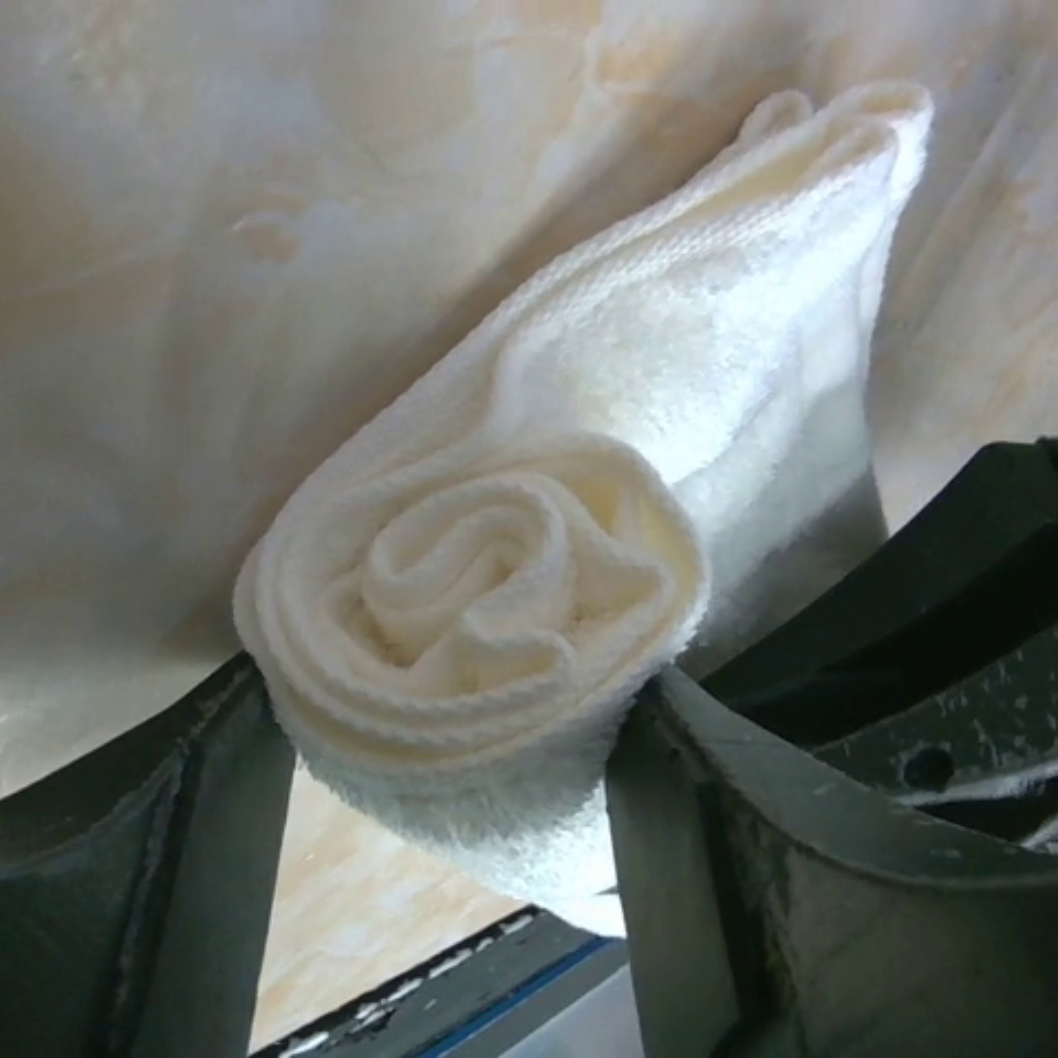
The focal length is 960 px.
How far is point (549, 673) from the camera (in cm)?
11.6
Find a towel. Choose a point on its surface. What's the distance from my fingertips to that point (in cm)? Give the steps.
Where the fingertips would meet: pixel (441, 652), depth ~ 14.9 cm
Towel: pixel (492, 563), depth ~ 12.4 cm
Forward = object depth - fingertip depth = 12.4 - 14.9 = -2.5 cm
Right of the fingertips ~ 0.7 cm
Down from the fingertips ~ -1.5 cm
Straight-line distance = sqrt(forward**2 + right**2 + down**2) = sqrt((-2.5)**2 + 0.7**2 + (-1.5)**2) = 3.0 cm
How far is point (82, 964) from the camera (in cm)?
6.6
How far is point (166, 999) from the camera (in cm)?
8.5
